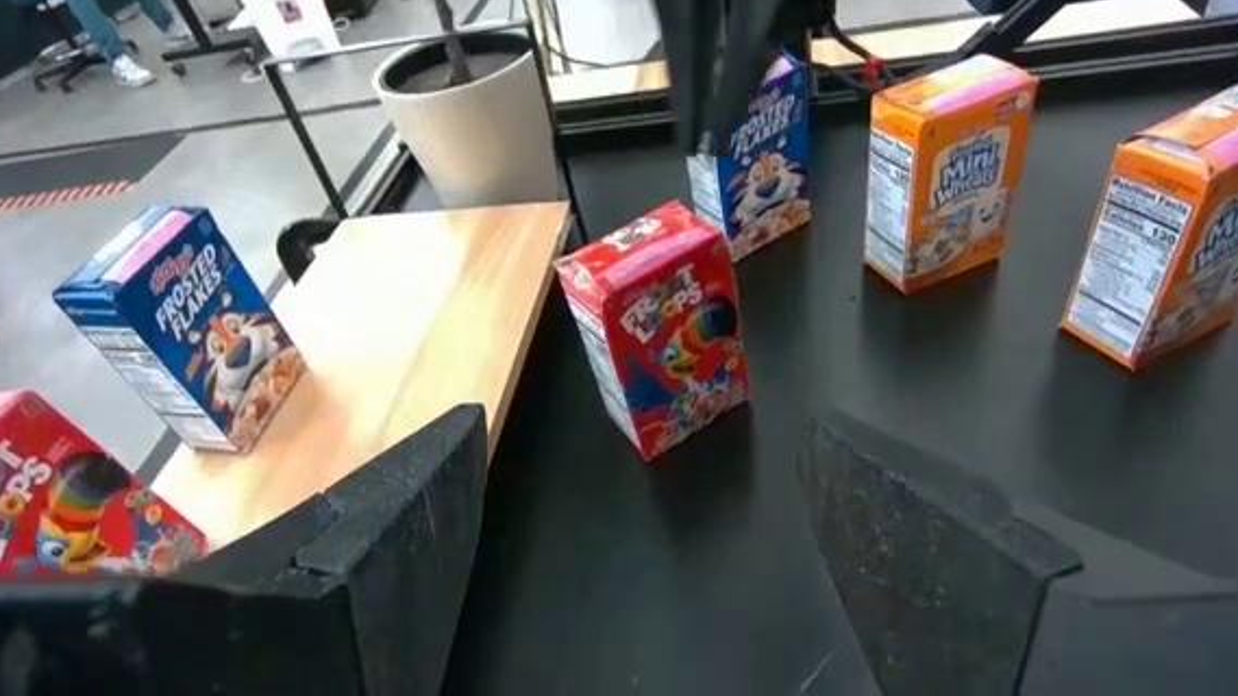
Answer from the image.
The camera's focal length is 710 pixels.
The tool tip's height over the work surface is 234 millimetres.
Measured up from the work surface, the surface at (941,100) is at 122 millimetres.
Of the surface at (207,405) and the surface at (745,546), the surface at (207,405) is higher.
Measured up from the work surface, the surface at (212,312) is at 120 millimetres.
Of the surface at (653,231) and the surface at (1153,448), the surface at (653,231) is higher.
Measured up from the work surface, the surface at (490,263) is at 43 millimetres.
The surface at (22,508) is 136 millimetres above the work surface.
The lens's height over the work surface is 322 millimetres.
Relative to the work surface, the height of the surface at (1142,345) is 21 millimetres.
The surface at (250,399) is 66 millimetres above the work surface.
